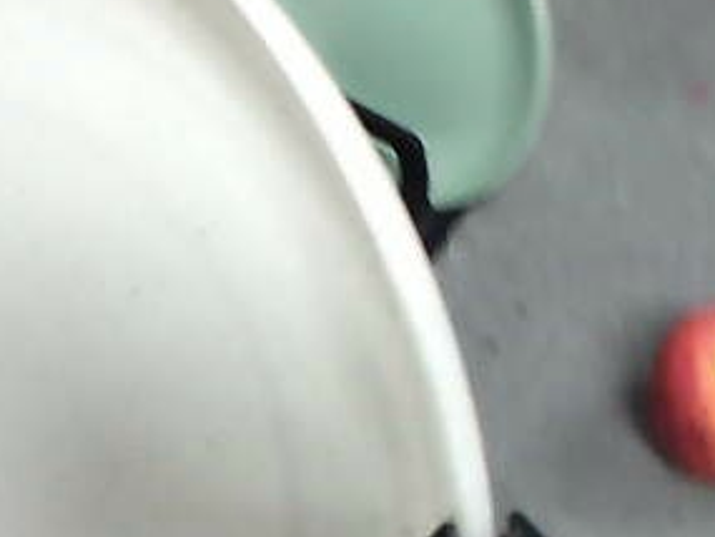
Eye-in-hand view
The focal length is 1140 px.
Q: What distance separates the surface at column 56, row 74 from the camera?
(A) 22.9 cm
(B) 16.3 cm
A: (B)
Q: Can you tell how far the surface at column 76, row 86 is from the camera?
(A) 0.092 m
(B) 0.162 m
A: (B)
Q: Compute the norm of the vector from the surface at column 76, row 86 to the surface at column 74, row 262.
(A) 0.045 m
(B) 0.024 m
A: (B)
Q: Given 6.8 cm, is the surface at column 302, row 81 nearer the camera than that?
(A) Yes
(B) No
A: (B)
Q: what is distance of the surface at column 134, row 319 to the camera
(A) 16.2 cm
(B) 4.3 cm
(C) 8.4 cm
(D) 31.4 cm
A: (A)
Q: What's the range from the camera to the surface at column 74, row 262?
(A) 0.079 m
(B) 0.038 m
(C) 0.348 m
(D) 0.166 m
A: (D)
